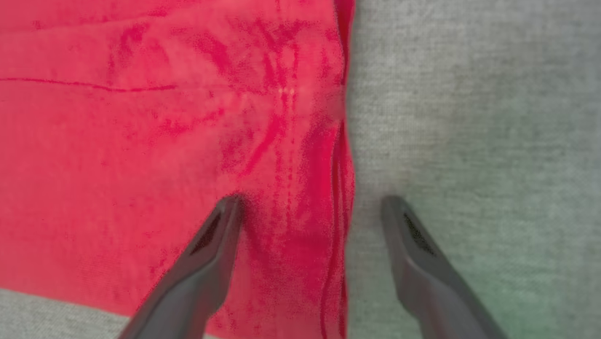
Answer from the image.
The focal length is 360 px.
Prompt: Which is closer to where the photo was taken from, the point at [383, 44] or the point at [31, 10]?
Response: The point at [383, 44]

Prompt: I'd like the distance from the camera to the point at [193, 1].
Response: 10.3 cm

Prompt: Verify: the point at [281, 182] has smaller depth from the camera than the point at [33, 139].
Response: Yes

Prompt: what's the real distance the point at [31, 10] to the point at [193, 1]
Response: 6.2 cm

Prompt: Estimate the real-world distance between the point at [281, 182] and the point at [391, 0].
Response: 5.5 cm

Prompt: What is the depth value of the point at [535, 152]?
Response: 8.5 cm

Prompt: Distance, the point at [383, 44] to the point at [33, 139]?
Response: 11.9 cm

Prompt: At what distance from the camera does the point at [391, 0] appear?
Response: 9.1 cm

